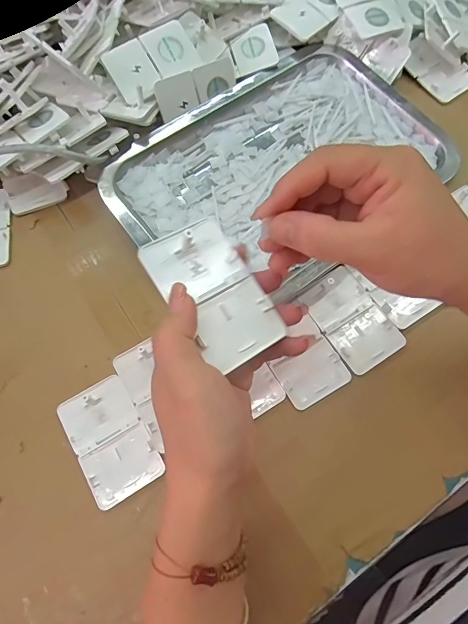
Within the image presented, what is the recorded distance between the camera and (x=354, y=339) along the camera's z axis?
32.2cm

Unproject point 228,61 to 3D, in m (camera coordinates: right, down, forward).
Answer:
(-0.006, -0.252, 0.392)

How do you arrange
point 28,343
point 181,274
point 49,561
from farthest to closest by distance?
1. point 28,343
2. point 49,561
3. point 181,274

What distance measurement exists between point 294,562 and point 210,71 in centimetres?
43.4

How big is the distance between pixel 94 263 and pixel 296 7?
351mm

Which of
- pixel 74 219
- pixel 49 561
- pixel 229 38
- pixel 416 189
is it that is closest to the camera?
pixel 416 189

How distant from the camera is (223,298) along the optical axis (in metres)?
0.23

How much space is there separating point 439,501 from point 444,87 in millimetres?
419

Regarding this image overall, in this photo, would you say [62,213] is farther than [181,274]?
Yes

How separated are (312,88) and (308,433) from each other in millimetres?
351

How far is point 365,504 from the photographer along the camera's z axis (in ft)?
0.92

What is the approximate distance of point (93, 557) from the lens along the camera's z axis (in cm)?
26.8

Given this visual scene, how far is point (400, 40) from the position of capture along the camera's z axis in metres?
0.41

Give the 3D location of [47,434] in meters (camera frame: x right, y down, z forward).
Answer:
(-0.142, 0.094, 0.296)

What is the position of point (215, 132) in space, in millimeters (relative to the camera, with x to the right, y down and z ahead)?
(-19, -184, 398)

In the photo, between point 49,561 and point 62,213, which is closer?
point 49,561

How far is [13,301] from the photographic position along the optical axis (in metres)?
0.34

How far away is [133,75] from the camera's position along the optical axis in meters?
0.37

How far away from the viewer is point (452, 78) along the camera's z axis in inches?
17.03

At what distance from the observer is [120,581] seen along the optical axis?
26.2 centimetres

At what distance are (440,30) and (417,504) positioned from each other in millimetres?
489

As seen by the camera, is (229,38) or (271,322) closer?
(271,322)

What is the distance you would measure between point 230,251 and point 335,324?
0.14m
